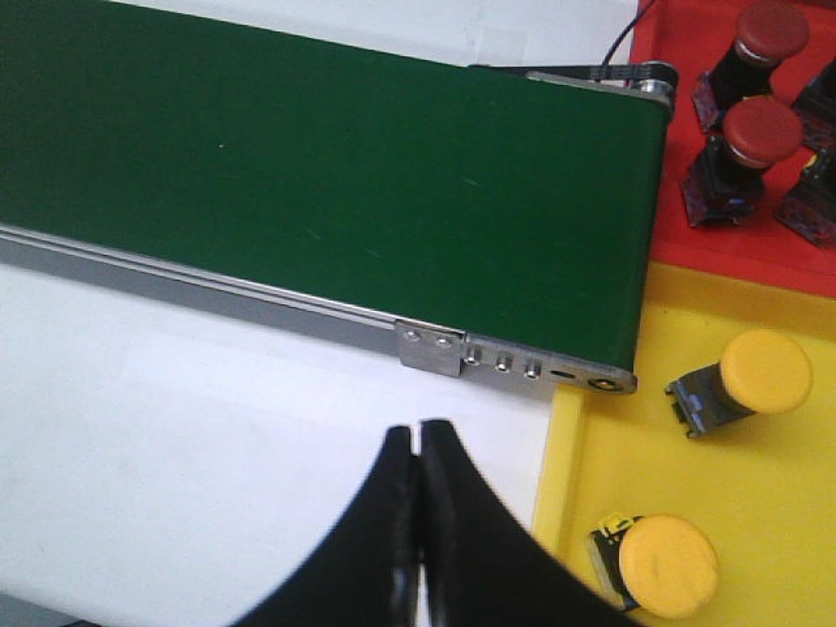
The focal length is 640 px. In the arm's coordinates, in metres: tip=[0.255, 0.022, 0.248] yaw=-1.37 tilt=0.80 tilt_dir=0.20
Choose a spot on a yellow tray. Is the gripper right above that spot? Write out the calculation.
Yellow tray: pixel (753, 482)
Spot straight below the gripper: (433, 557)
Error right in the image ≈ 0.166 m
Error up in the image ≈ 0.033 m
Image right, in the arm's axes = (cos(yaw), sin(yaw)) = (cos(-1.37), sin(-1.37)) = (0.199, -0.980)
Image up, in the arm's axes = (-sin(yaw), cos(yaw)) = (0.980, 0.199)
Move = error right * image right + error up * image up = 0.166 * (0.199, -0.980) + 0.033 * (0.980, 0.199) = (0.065, -0.156) m
Target = tip + move = (0.255, 0.022) + (0.065, -0.156) = (0.320, -0.134) m
Distance to move = sqrt(0.065^2 + (-0.156)^2) = 0.169 m
Lined up (within 0.02 m)? 0.169 >= 0.02, so no
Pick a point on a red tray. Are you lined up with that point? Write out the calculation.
Red tray: pixel (686, 33)
Spot straight below the gripper: (433, 557)
Error right in the image ≈ 0.184 m
Error up in the image ≈ 0.330 m
Image right, in the arm's axes = (cos(yaw), sin(yaw)) = (cos(-1.37), sin(-1.37)) = (0.199, -0.980)
Image up, in the arm's axes = (-sin(yaw), cos(yaw)) = (0.980, 0.199)
Move = error right * image right + error up * image up = 0.184 * (0.199, -0.980) + 0.330 * (0.980, 0.199) = (0.360, -0.115) m
Target = tip + move = (0.255, 0.022) + (0.360, -0.115) = (0.615, -0.093) m
Distance to move = sqrt(0.360^2 + (-0.115)^2) = 0.378 m
Lined up (within 0.02 m)? 0.378 >= 0.02, so no
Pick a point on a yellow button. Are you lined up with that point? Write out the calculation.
Yellow button: pixel (764, 369)
Spot straight below the gripper: (433, 557)
Error right in the image ≈ 0.144 m
Error up in the image ≈ 0.068 m
Image right, in the arm's axes = (cos(yaw), sin(yaw)) = (cos(-1.37), sin(-1.37)) = (0.199, -0.980)
Image up, in the arm's axes = (-sin(yaw), cos(yaw)) = (0.980, 0.199)
Move = error right * image right + error up * image up = 0.144 * (0.199, -0.980) + 0.068 * (0.980, 0.199) = (0.095, -0.128) m
Target = tip + move = (0.255, 0.022) + (0.095, -0.128) = (0.350, -0.106) m
Distance to move = sqrt(0.095^2 + (-0.128)^2) = 0.159 m
Lined up (within 0.02 m)? 0.159 >= 0.02, so no
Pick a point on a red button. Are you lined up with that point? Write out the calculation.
Red button: pixel (773, 29)
Spot straight below the gripper: (433, 557)
Error right in the image ≈ 0.191 m
Error up in the image ≈ 0.254 m
Image right, in the arm's axes = (cos(yaw), sin(yaw)) = (cos(-1.37), sin(-1.37)) = (0.199, -0.980)
Image up, in the arm's axes = (-sin(yaw), cos(yaw)) = (0.980, 0.199)
Move = error right * image right + error up * image up = 0.191 * (0.199, -0.980) + 0.254 * (0.980, 0.199) = (0.287, -0.137) m
Target = tip + move = (0.255, 0.022) + (0.287, -0.137) = (0.542, -0.115) m
Distance to move = sqrt(0.287^2 + (-0.137)^2) = 0.318 m
Lined up (within 0.02 m)? 0.318 >= 0.02, so no
